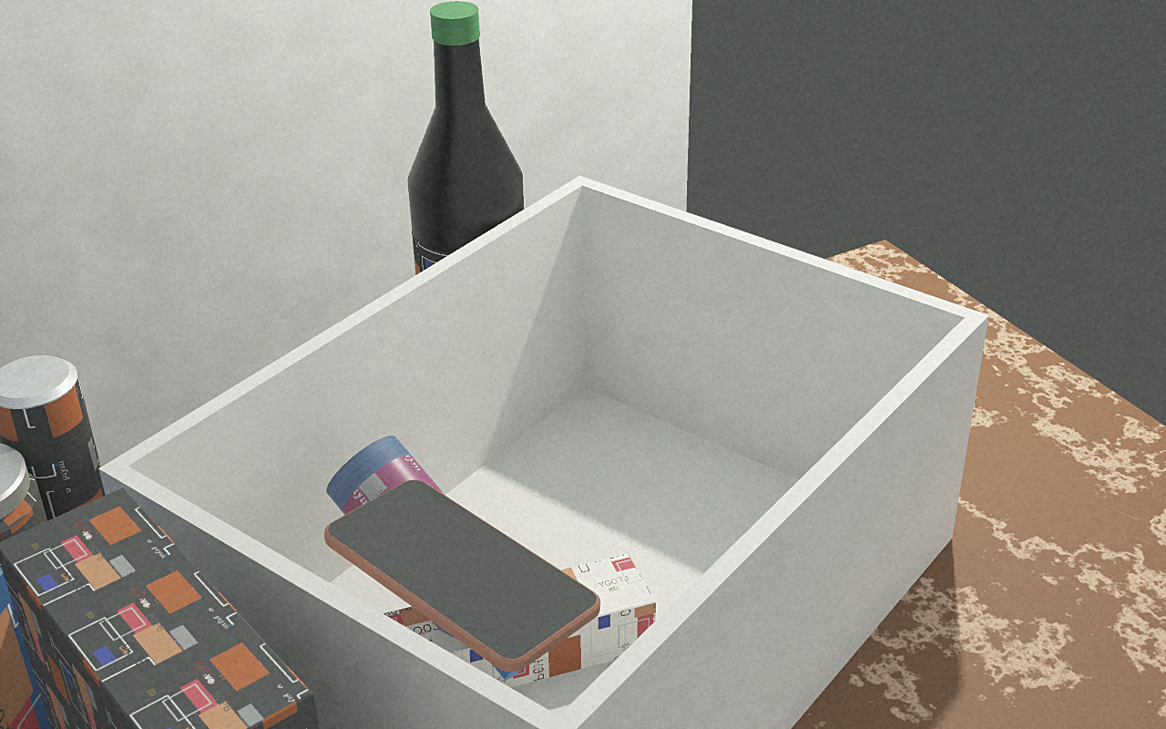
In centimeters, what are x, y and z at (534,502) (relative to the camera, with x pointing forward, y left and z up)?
(99.0, 3.2, -9.2)

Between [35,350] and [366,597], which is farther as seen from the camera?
[35,350]

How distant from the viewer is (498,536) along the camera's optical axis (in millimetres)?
779

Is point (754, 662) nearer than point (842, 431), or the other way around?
point (754, 662)

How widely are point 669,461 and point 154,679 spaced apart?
504 mm

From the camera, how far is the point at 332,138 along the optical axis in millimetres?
1340

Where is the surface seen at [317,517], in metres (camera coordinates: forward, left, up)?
(0.896, 0.160, -0.092)

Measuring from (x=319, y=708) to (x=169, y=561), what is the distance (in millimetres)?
134

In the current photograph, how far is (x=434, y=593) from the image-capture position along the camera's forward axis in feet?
2.425

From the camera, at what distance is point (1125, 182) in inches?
117.42

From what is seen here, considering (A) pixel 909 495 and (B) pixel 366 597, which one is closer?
(A) pixel 909 495

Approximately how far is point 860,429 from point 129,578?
0.371m

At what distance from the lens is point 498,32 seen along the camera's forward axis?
1372 mm

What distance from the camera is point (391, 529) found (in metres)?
0.779

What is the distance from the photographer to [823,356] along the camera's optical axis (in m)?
0.943

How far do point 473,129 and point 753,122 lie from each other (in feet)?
7.762

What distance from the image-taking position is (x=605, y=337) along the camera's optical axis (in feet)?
3.479

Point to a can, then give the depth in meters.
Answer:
[50, 431], 0.884 meters
